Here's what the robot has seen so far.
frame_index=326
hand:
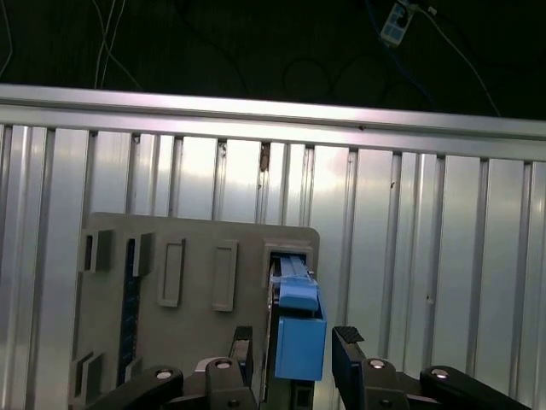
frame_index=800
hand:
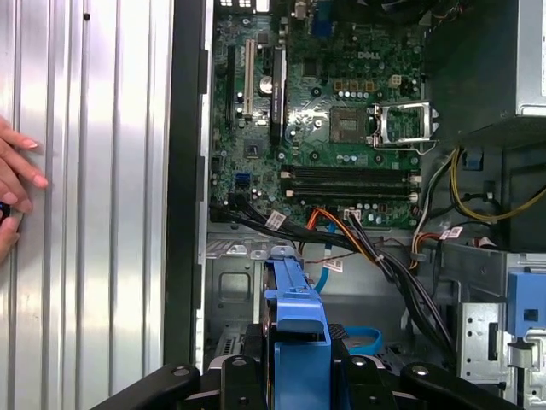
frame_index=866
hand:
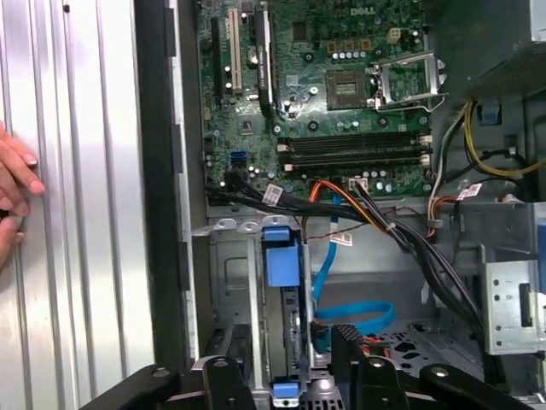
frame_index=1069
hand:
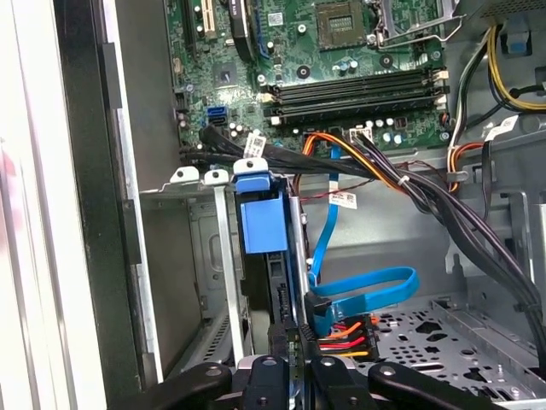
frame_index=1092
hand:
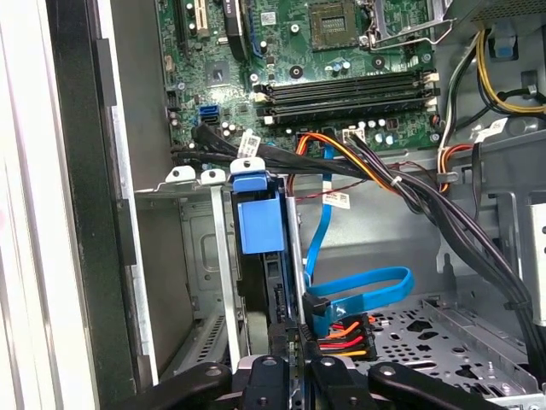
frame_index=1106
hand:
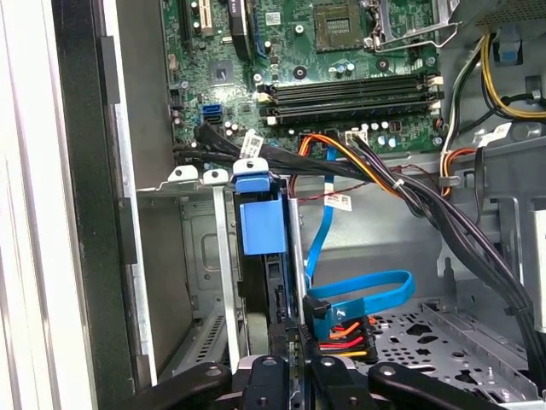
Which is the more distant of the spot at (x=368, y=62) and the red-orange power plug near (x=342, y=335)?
The spot at (x=368, y=62)
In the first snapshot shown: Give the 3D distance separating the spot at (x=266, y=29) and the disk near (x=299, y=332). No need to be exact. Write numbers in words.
One hundred twenty centimetres
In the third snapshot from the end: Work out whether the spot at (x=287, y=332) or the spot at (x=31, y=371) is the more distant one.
The spot at (x=31, y=371)
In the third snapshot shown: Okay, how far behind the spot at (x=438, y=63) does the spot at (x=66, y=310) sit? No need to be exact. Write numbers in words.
Six centimetres
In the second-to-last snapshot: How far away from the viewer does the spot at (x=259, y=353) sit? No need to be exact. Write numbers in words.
Eighteen centimetres
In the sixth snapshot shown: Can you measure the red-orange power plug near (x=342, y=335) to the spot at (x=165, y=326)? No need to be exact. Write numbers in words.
Twelve centimetres
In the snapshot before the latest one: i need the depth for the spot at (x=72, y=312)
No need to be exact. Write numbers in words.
Thirty-four centimetres
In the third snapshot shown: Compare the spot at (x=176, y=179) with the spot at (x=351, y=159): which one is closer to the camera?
The spot at (x=176, y=179)
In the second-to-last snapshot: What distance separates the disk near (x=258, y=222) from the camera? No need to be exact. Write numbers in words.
Seventeen centimetres
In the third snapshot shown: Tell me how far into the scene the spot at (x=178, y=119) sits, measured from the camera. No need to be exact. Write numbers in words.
Twenty-two centimetres
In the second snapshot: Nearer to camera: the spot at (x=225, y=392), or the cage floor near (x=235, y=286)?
The spot at (x=225, y=392)
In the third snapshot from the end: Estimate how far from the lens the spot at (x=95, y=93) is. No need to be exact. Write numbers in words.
Sixteen centimetres
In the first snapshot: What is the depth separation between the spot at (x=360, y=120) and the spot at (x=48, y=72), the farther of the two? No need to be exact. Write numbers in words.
Eighty-seven centimetres
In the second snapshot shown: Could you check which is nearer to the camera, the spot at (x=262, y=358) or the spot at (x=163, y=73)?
The spot at (x=262, y=358)
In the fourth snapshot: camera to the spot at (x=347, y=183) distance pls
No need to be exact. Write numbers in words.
Twenty-seven centimetres
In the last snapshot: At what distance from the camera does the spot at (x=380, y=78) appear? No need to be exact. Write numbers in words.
Thirty centimetres
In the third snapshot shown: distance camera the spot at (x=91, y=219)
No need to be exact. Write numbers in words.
Forty centimetres
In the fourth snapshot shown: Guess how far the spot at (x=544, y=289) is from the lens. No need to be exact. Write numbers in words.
Seventeen centimetres
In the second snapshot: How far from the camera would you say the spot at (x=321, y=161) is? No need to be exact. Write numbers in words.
Forty centimetres
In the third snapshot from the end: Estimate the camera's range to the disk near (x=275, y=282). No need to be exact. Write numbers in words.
Eighteen centimetres
